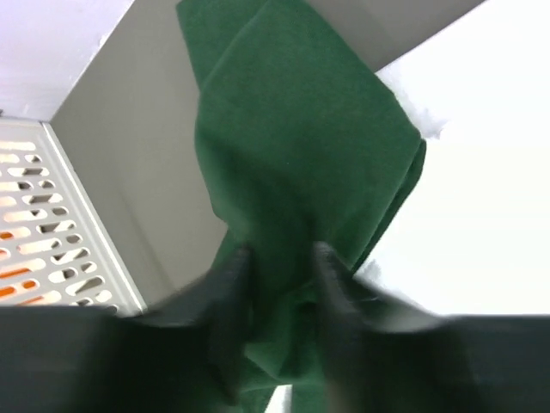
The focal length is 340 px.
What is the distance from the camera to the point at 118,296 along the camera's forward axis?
9.86 inches

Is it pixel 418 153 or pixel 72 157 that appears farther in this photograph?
pixel 72 157

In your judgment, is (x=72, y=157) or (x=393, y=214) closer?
(x=393, y=214)

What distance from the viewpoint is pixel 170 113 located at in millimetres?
226

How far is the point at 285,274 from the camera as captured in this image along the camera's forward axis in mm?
149

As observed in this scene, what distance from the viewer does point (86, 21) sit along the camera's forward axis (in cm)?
22.2

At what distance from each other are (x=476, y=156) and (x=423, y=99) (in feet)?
0.12

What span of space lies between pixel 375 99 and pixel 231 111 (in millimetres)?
68

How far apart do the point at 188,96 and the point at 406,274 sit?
0.17m

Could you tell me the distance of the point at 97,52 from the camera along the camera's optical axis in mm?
248

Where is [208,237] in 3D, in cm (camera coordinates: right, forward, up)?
(-4.8, 22.6, -2.1)

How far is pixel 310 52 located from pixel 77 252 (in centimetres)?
21.4

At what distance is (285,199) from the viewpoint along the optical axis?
0.16m

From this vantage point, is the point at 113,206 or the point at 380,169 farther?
the point at 113,206

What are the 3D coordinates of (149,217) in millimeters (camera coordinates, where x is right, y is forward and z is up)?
(-96, 248, -8)

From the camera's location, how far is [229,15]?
184 millimetres

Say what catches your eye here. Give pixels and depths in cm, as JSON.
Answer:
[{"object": "dark green t-shirt", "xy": [292, 155], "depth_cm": 16.0}]

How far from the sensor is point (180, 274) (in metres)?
0.24
